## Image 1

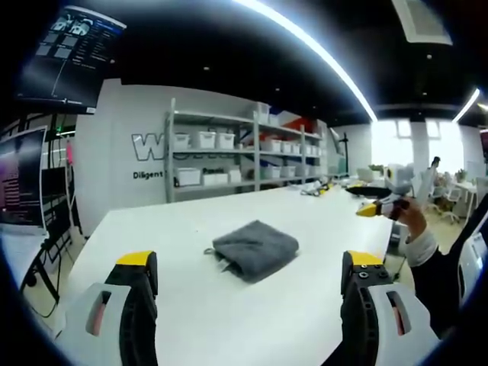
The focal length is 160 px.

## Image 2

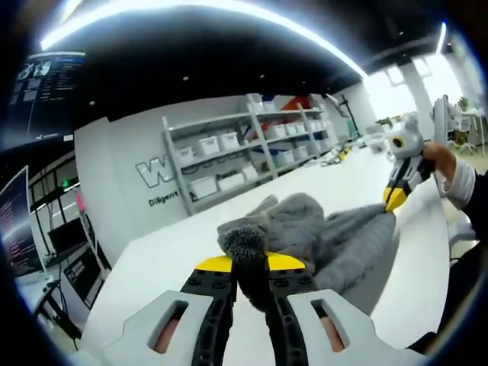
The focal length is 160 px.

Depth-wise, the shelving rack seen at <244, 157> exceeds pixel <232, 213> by 257.9cm.
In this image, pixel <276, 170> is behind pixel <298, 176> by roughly 179.2cm.
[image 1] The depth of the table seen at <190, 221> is 72.0cm.
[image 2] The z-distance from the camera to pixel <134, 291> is 26.9cm.
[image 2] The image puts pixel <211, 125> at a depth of 263.9cm.
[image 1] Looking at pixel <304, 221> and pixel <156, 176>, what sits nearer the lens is pixel <304, 221>.
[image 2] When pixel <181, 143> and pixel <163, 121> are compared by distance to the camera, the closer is pixel <163, 121>.
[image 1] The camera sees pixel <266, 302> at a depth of 24.4cm.
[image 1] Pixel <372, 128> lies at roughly 462.3cm from the camera.
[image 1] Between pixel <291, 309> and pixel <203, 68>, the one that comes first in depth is pixel <291, 309>.
